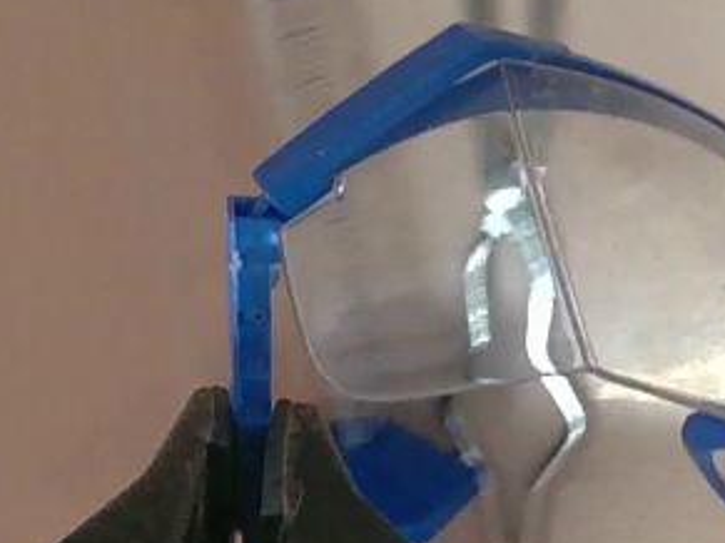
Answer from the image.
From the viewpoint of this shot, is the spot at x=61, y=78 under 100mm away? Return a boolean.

false

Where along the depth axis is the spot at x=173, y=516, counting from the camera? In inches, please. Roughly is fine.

4in

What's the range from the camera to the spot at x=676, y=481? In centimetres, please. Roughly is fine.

24cm

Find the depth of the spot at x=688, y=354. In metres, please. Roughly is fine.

0.23m

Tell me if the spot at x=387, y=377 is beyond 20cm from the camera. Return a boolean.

true

